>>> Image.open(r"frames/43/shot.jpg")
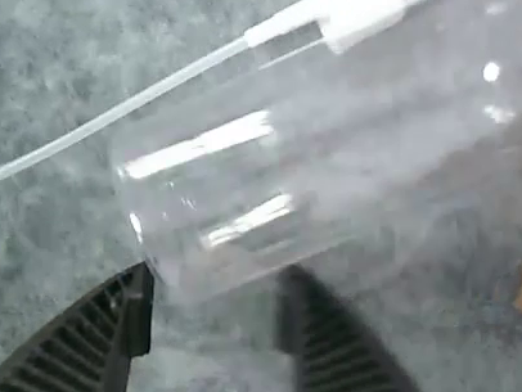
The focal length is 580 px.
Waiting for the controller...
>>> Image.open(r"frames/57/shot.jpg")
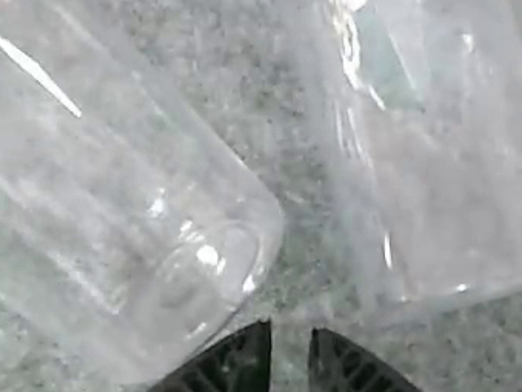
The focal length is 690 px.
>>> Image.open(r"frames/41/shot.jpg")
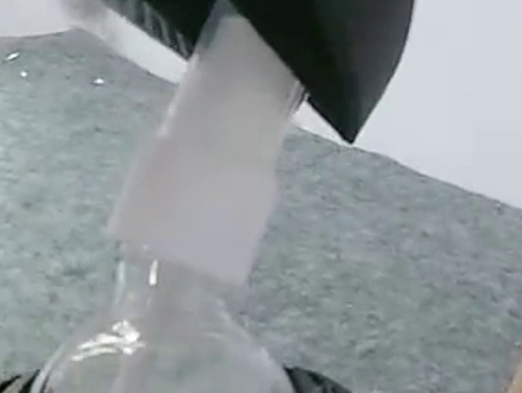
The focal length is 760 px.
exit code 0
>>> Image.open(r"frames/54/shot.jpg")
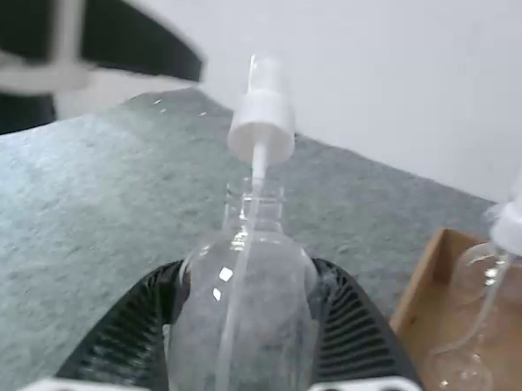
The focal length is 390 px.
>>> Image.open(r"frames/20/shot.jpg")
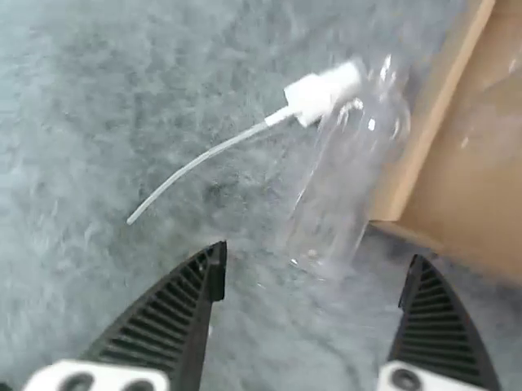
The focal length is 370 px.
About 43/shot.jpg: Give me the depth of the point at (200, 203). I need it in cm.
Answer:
Approx. 13.8 cm
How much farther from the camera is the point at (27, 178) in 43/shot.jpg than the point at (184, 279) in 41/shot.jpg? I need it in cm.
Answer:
5.1 cm
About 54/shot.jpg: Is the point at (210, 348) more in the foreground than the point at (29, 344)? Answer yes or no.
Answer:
Yes
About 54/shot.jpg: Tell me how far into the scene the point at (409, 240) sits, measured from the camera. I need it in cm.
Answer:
Approx. 38.3 cm
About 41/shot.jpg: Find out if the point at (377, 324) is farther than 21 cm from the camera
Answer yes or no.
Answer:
Yes
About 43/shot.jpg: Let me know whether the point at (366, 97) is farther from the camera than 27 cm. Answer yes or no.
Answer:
No
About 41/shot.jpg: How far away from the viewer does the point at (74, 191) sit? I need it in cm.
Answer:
Approx. 46.7 cm
